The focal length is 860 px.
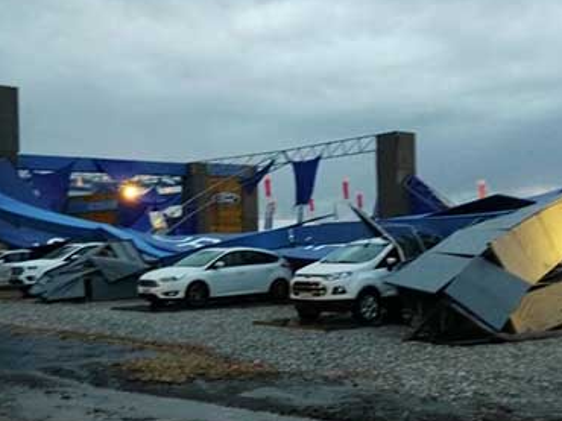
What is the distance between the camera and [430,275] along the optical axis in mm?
14663

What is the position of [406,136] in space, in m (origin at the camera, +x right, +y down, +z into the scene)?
(5.10, -3.04, 36.01)

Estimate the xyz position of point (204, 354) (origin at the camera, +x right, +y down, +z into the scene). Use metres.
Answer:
(-1.16, 2.19, 12.94)

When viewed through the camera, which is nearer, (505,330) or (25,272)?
(505,330)

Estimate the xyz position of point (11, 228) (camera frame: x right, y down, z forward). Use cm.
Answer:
(-1095, 73, 3423)

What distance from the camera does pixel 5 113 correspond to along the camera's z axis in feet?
115

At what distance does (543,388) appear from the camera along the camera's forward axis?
32.1ft

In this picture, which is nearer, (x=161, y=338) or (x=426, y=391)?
(x=426, y=391)

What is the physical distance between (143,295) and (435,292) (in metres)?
9.92

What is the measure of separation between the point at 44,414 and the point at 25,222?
23.6 metres

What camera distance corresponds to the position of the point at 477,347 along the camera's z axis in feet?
43.8

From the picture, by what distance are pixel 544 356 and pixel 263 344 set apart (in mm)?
4359

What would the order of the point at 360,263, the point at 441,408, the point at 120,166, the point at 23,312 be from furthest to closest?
the point at 120,166
the point at 23,312
the point at 360,263
the point at 441,408

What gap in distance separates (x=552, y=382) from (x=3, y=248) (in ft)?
94.5

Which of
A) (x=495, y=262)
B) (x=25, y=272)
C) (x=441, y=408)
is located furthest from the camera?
(x=25, y=272)

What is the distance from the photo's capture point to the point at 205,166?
49.1 meters

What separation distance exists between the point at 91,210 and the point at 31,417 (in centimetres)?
3829

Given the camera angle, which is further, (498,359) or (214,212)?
(214,212)

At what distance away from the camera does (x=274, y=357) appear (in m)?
12.5

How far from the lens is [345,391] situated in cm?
976

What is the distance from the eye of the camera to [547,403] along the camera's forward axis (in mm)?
8926

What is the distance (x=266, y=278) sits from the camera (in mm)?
22799

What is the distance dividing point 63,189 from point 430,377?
1330 inches
